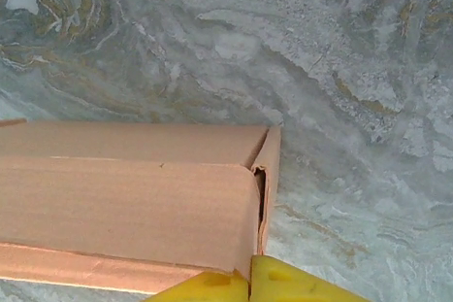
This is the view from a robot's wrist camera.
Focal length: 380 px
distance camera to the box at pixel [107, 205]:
9.4 centimetres.
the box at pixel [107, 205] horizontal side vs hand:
Left.
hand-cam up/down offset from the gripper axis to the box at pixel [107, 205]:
Up by 1.6 centimetres.
